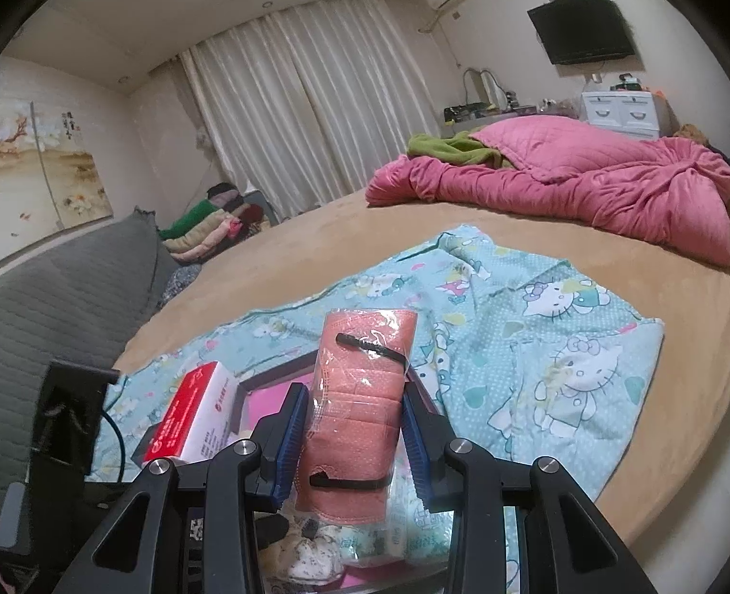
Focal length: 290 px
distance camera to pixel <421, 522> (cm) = 15.1
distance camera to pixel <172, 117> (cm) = 206.7
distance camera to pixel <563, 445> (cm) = 18.0
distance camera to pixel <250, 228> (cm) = 194.5
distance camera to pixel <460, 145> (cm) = 94.7
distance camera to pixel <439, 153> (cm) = 91.4
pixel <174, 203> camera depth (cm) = 237.9
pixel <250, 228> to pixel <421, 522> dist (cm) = 208.4
